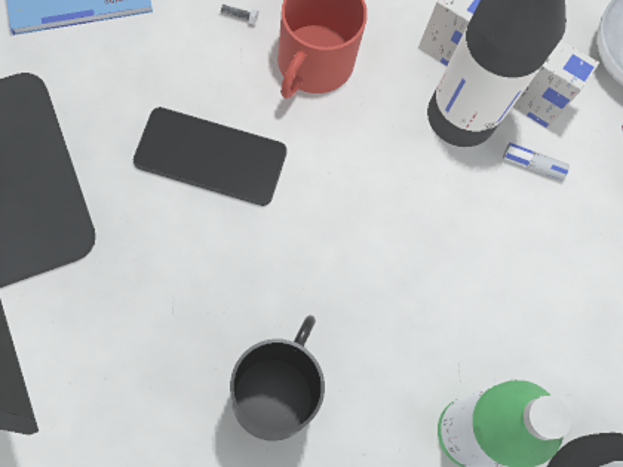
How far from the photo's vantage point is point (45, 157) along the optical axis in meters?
0.781

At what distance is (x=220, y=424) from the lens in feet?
2.384

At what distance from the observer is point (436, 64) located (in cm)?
86.3

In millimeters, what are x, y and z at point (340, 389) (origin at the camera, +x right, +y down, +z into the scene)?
(27, 149, 747)

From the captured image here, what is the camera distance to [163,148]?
2.614 feet

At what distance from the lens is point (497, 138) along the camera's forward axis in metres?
0.842

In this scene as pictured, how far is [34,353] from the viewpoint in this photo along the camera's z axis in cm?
73.1

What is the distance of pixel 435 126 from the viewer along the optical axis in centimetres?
82.9

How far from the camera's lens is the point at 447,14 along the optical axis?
789mm

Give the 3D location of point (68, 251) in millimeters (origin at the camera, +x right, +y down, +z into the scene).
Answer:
(-240, 18, 754)

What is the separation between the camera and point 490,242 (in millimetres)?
805

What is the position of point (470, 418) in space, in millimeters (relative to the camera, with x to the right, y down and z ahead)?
(128, 150, 637)
